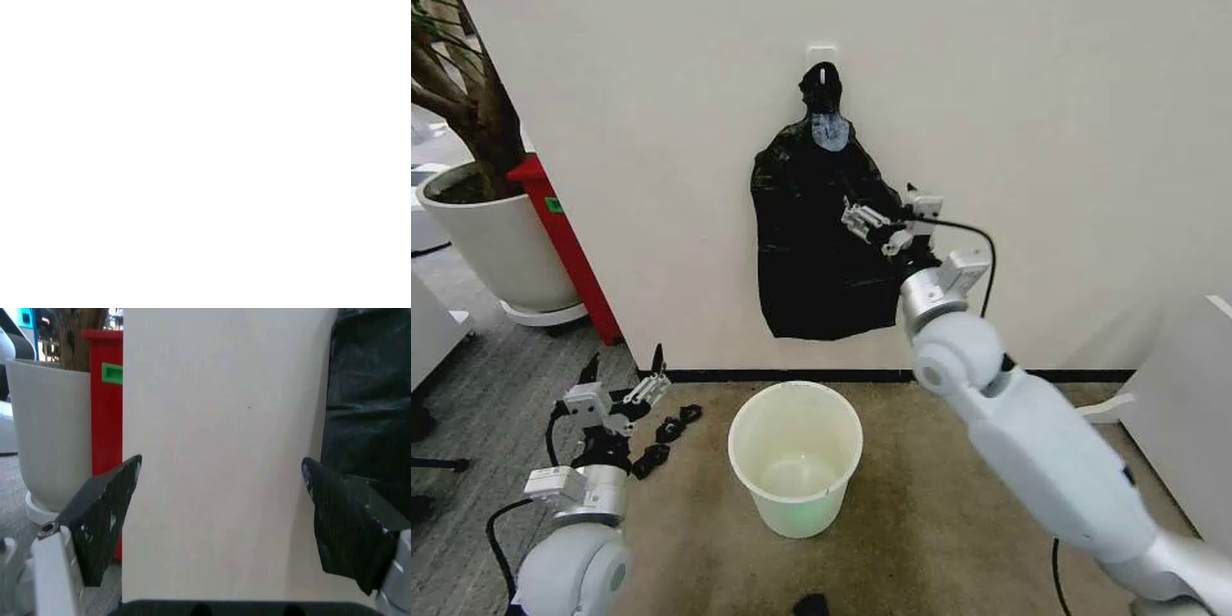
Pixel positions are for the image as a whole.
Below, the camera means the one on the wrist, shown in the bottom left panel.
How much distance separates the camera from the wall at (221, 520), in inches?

Somewhere near 19 inches.

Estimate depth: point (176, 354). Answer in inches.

Roughly 17 inches.

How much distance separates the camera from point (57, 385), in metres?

Approximately 0.68 metres.

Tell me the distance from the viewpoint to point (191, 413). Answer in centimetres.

I'd say 45 centimetres.

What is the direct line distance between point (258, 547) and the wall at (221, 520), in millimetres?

Roughly 97 millimetres in a straight line.

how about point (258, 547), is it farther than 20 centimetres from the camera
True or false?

true

